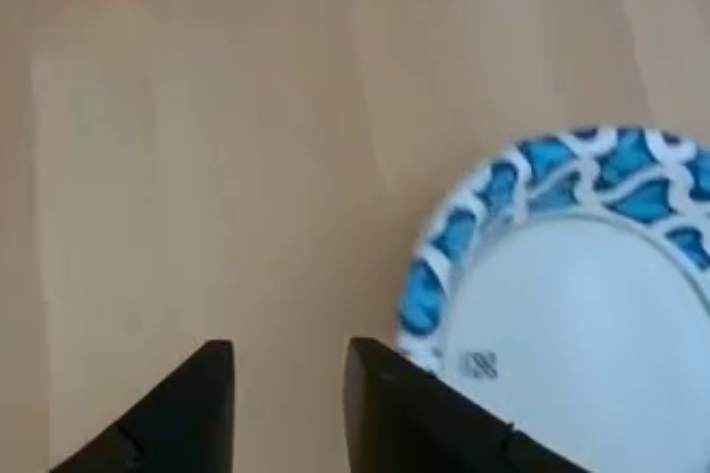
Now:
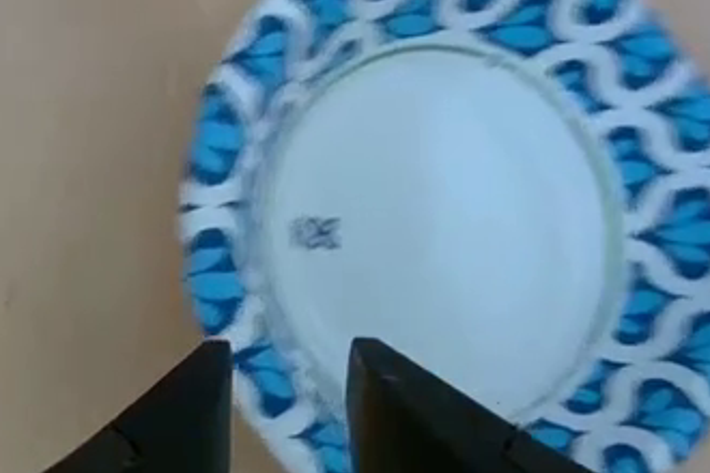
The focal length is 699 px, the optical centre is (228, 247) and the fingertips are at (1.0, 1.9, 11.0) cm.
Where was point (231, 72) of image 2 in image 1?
[430, 251]
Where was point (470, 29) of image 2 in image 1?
[600, 203]
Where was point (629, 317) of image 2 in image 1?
out of view
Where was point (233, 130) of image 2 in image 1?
[434, 295]
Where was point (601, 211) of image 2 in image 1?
out of view
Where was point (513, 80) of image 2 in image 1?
[637, 242]
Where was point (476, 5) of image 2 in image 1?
[607, 188]
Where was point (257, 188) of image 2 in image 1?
[445, 334]
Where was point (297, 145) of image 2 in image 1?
[465, 295]
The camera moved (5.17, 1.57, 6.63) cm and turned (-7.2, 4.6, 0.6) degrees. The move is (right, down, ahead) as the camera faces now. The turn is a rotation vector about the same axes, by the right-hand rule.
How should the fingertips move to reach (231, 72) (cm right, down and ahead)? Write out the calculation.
Same point in image 1: (430, 251)
Lens distortion: small
With the camera's turn undone = (430, 251) rotated by (7.2, -4.6, -0.6) degrees = (371, 162)
Parallax in x = 371 − 231 = 140 px
Pixels from centre = 371 − 228 = 143 px
Depth = (focal length × move right − pixels from centre × move ahead) / parallax = (699 × 5.17 − 143 × 6.63) / 140 = (3613.83 − 948.09) / 140 = 2665.74 / 140 = 19.0 cm
Right of the camera = (x − centre x) × depth / focal length = (231 − 228) × 19.0 / 699 = 0.1 cm
Down from the camera = (y − centre y) × depth / focal length = (72 − 247) × 19.0 / 699 = -4.8 cm
From the fingertips = (right, down, depth) − fingertips = (0.1, -4.8, 19.0) − (1.0, 1.9, 11.0) = (-0.9, -6.7, 8.0) cm
Between the fingers? no
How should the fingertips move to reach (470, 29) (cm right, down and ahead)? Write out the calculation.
Same point in image 1: (600, 203)
Lens distortion: small
With the camera's turn undone = (600, 203) rotated by (7.2, -4.6, -0.6) degrees = (535, 113)
Parallax in y = 113 − 29 = 84 px
Pixels from centre = 113 − 247 = -134 px
Depth = (focal length × move down − pixels from centre × move ahead) / parallax = (699 × 1.57 − (-134) × 6.63) / 84 = (1097.43 − (-888.42)) / 84 = 1985.85 / 84 = 23.6 cm
Right of the camera = (x − centre x) × depth / focal length = (470 − 228) × 23.6 / 699 = 8.2 cm
Down from the camera = (y − centre y) × depth / focal length = (29 − 247) × 23.6 / 699 = -7.4 cm
From the fingertips = (right, down, depth) − fingertips = (8.2, -7.4, 23.6) − (1.0, 1.9, 11.0) = (7.2, -9.3, 12.6) cm
Between the fingers? no
